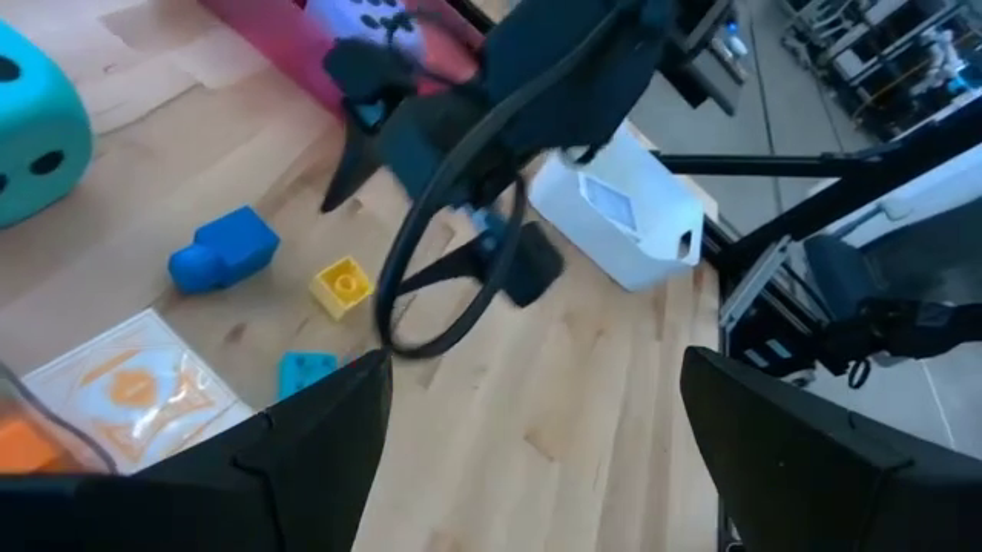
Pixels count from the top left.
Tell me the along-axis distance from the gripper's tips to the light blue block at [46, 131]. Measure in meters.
0.158

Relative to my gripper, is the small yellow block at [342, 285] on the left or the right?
left

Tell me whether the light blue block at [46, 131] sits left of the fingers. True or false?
True

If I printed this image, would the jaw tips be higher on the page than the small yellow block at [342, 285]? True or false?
False

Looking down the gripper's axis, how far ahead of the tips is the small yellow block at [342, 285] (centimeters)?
23.0

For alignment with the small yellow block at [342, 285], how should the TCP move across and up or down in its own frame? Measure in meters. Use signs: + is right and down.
[-0.118, 0.067]

